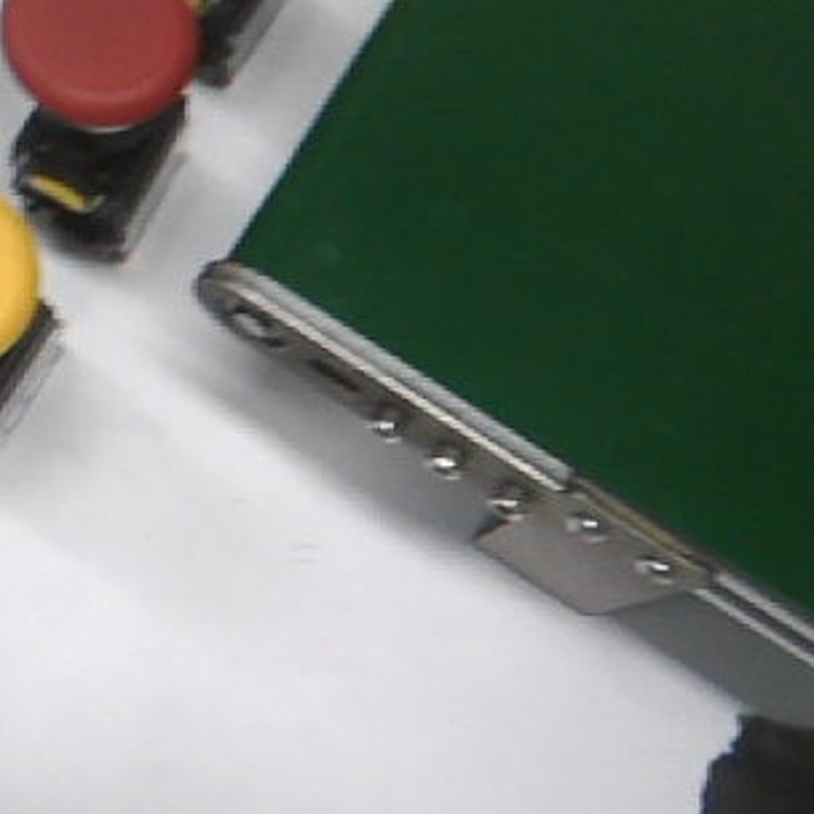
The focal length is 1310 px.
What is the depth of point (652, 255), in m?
0.26
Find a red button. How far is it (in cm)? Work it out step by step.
Pixel: (100, 22)
Edges: (4, 33), (196, 33)
Apparent span = 196 - 4 = 192 px
Physical span: about 3.7 cm
Depth = focal length * physical span / apparent span = 1310 * 3.7 / 192 = 25.2 cm
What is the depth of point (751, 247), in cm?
26.5
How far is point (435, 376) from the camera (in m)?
0.25
